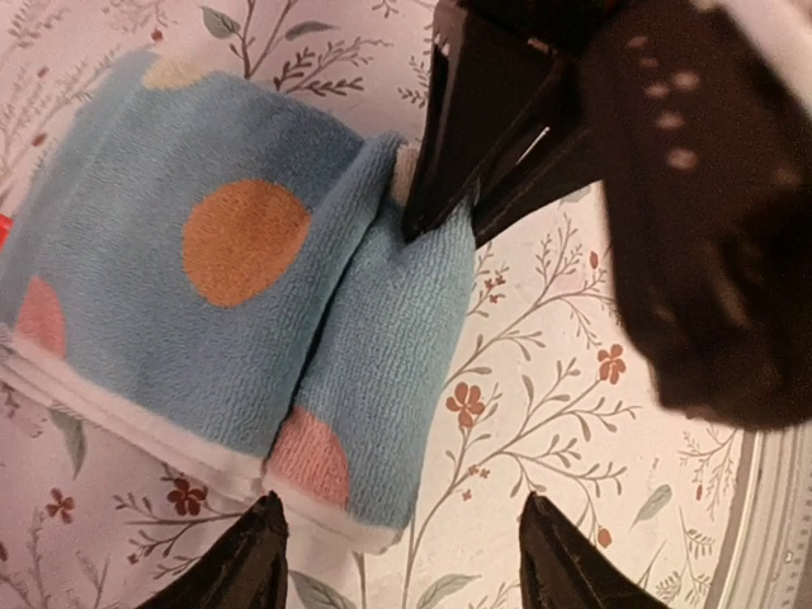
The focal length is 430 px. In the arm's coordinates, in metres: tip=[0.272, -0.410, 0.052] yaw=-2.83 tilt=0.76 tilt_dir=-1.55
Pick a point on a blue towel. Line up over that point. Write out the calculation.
Blue towel: at (217, 281)
Spot straight below the gripper: (392, 507)
Offset right in the picture ~ -0.052 m
Offset up in the picture ~ 0.065 m
Picture right, in the arm's axes = (cos(yaw), sin(yaw)) = (cos(-2.83), sin(-2.83)) = (-0.952, -0.307)
Picture up, in the arm's axes = (-sin(yaw), cos(yaw)) = (0.307, -0.952)
Move = offset right * picture right + offset up * picture up = -0.052 * (-0.952, -0.307) + 0.065 * (0.307, -0.952) = (0.069, -0.046) m
New position = tip + move = (0.272, -0.410) + (0.069, -0.046) = (0.341, -0.456) m
Length of the move = sqrt(0.069**2 + (-0.046)**2) = 0.083 m
Lined up to begin with (within 0.02 m)? 0.083 >= 0.02, so no
